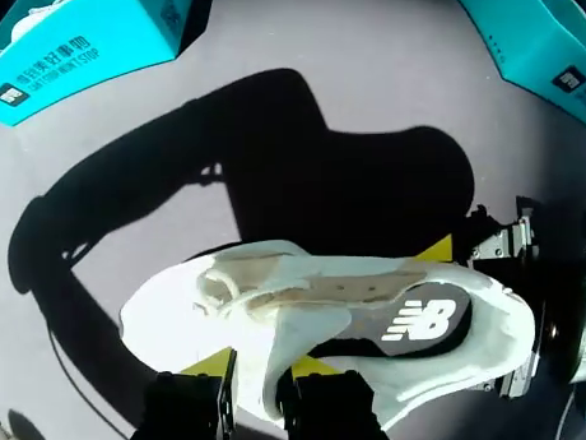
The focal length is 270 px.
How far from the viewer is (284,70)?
0.242 m

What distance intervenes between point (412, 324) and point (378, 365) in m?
0.039

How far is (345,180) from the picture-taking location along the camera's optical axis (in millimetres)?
227

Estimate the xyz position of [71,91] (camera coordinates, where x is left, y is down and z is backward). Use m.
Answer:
(0.290, -0.189, -0.244)

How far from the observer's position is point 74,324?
21.4 cm

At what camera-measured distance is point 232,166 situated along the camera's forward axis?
23.1cm

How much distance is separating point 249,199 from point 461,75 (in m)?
0.288

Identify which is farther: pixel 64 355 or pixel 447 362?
pixel 64 355

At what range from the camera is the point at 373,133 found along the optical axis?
0.232 meters

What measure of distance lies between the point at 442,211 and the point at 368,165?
0.267 feet

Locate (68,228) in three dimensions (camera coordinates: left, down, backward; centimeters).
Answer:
(25.3, 0.4, -22.9)

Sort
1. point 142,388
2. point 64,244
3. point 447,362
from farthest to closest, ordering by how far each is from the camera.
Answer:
1. point 64,244
2. point 142,388
3. point 447,362

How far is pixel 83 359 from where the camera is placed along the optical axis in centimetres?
20.9

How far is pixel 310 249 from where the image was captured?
0.727 ft

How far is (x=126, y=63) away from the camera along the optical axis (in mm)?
232

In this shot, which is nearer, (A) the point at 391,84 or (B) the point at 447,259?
(B) the point at 447,259

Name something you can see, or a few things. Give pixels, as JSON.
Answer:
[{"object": "white shoe tongue", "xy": [260, 343]}]

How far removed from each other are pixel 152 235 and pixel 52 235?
0.156 metres
